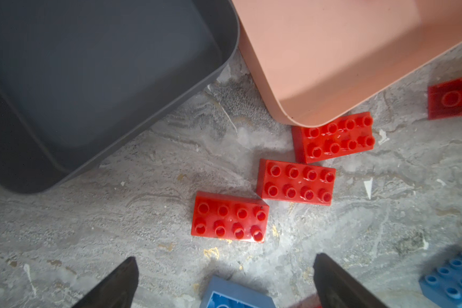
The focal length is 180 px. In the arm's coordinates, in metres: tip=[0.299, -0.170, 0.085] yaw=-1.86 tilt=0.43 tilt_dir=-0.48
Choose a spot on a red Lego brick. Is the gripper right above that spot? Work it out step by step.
Red Lego brick: pixel (228, 217)
Going straight down, the gripper lands at: (218, 227)
Gap right in the picture ≈ 0.009 m
Gap up in the picture ≈ 0.006 m
Picture right, in the arm's axes = (cos(yaw), sin(yaw)) = (cos(-1.86), sin(-1.86)) = (-0.285, -0.958)
Picture up, in the arm's axes = (-sin(yaw), cos(yaw)) = (0.958, -0.285)
Move = gap right × picture right + gap up × picture up = 0.009 × (-0.285, -0.958) + 0.006 × (0.958, -0.285) = (0.003, -0.010) m
Target = tip + move = (0.299, -0.170) + (0.003, -0.010) = (0.302, -0.180) m
Length of the move = √(0.003² + (-0.010)²) = 0.010 m
Lined up (within 0.02 m)? 0.010 < 0.02, so yes
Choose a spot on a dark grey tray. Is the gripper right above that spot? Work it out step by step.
Dark grey tray: pixel (86, 68)
Going straight down, the gripper lands at: (218, 227)
Gap right in the picture ≈ -0.106 m
Gap up in the picture ≈ 0.123 m
Picture right, in the arm's axes = (cos(yaw), sin(yaw)) = (cos(-1.86), sin(-1.86)) = (-0.285, -0.958)
Picture up, in the arm's axes = (-sin(yaw), cos(yaw)) = (0.958, -0.285)
Move = gap right × picture right + gap up × picture up = -0.106 × (-0.285, -0.958) + 0.123 × (0.958, -0.285) = (0.148, 0.066) m
Target = tip + move = (0.299, -0.170) + (0.148, 0.066) = (0.447, -0.104) m
Length of the move = √(0.148² + 0.066²) = 0.162 m
Lined up (within 0.02 m)? 0.162 ≥ 0.02, so no
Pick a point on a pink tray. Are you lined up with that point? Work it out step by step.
Pink tray: pixel (325, 51)
Going straight down, the gripper lands at: (218, 227)
Gap right in the picture ≈ 0.100 m
Gap up in the picture ≈ 0.144 m
Picture right, in the arm's axes = (cos(yaw), sin(yaw)) = (cos(-1.86), sin(-1.86)) = (-0.285, -0.958)
Picture up, in the arm's axes = (-sin(yaw), cos(yaw)) = (0.958, -0.285)
Move = gap right × picture right + gap up × picture up = 0.100 × (-0.285, -0.958) + 0.144 × (0.958, -0.285) = (0.109, -0.137) m
Target = tip + move = (0.299, -0.170) + (0.109, -0.137) = (0.408, -0.307) m
Length of the move = √(0.109² + (-0.137)²) = 0.175 m
Lined up (within 0.02 m)? 0.175 ≥ 0.02, so no
